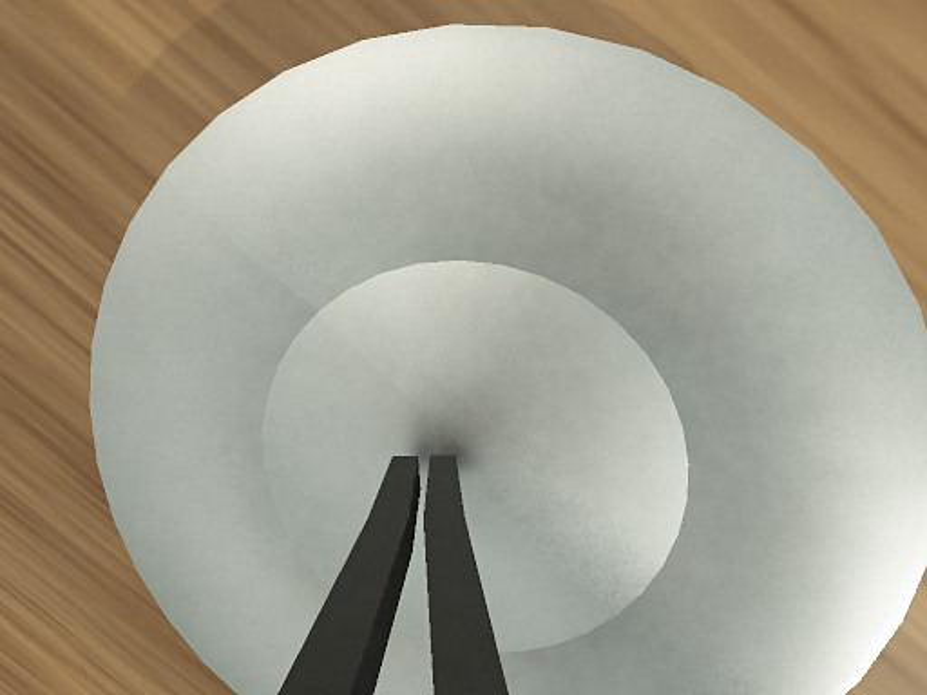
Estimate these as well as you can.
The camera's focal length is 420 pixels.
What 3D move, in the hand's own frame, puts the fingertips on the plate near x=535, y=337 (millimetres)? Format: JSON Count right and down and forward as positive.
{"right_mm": 25, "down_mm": -31, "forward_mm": 9}
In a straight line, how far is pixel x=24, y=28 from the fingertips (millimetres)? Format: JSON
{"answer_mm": 141}
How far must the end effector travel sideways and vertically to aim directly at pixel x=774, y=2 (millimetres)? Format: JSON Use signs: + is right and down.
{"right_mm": 65, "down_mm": -92}
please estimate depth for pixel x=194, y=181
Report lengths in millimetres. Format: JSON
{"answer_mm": 87}
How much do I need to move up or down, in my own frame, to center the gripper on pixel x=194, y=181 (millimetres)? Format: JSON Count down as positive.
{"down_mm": -62}
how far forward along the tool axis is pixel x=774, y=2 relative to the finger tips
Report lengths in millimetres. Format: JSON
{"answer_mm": 19}
